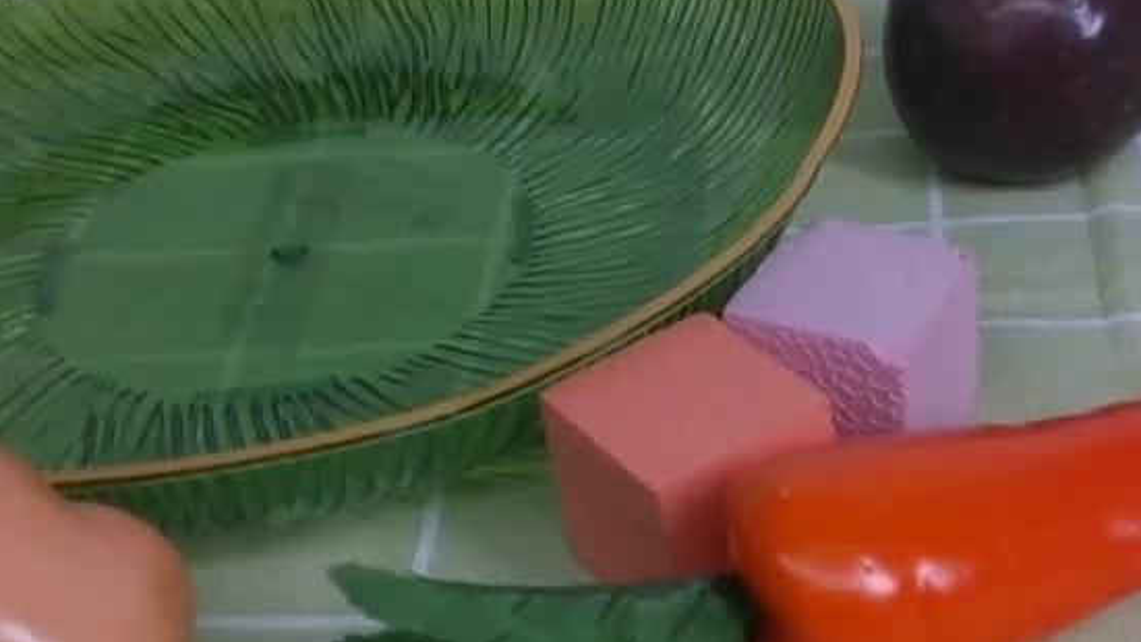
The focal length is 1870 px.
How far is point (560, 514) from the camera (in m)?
0.34
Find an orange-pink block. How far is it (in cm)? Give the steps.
Position in the image: (682, 411)
Opposite edges: (563, 515), (817, 389)
Apparent size = sqrt((817 - 563)^2 + (515 - 389)^2) = 284 px
Actual size: about 4.9 cm
Distance from the camera = focal length * actual size / apparent size = 1870 * 4.9 / 284 = 32.3 cm
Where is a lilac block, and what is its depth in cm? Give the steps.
Position in the image: (856, 307)
Opposite edges: (736, 329), (978, 329)
Apparent size = 978 - 736 = 242 px
Actual size: about 4.5 cm
Distance from the camera = focal length * actual size / apparent size = 1870 * 4.5 / 242 = 34.8 cm
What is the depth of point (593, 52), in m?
0.45
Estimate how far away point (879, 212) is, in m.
0.41
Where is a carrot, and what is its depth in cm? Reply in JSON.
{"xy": [939, 545], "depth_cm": 28.2}
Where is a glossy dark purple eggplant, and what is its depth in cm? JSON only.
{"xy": [1032, 38], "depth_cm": 38.1}
